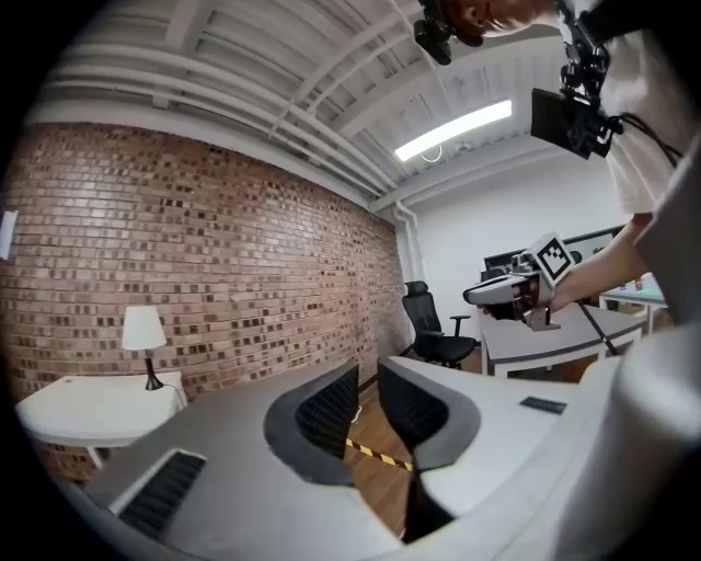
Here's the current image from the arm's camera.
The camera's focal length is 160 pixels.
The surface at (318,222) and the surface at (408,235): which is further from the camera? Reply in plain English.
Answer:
The surface at (408,235), I'd say.
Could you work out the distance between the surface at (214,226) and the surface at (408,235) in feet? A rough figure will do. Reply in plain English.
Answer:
Roughly 8 feet in a straight line.
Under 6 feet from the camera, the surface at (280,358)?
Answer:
Yep
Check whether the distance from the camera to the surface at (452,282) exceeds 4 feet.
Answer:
Yep
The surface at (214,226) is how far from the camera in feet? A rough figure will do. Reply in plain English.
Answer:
About 3 feet.
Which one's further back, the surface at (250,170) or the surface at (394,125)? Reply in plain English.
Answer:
The surface at (394,125) is the farther one.
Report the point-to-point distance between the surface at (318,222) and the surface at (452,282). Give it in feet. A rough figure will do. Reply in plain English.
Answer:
The distance is about 7 feet.
